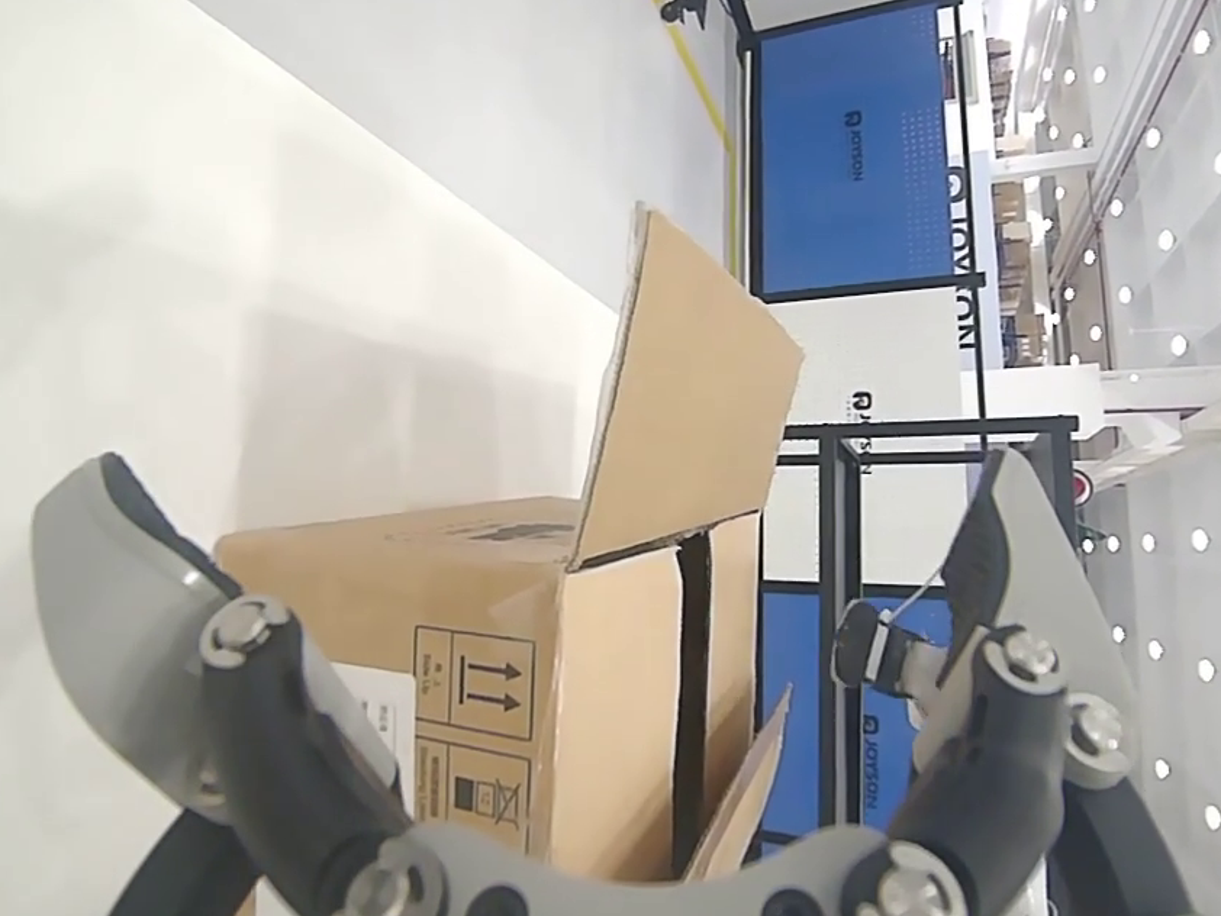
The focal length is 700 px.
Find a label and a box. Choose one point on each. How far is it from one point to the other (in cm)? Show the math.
Label: at (469, 677), depth ≈ 23.5 cm
Box: at (579, 645), depth ≈ 24.0 cm
Gap across the image ≈ 3.8 cm
Depth gap = 24.0 - 23.5 = 0.5 cm
Distance = sqrt(gap across the image^2 + depth gap^2) = sqrt(3.8^2 + 0.5^2) = 3.8 cm
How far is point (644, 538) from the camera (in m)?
0.298
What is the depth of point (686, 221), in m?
2.811
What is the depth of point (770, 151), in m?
3.528
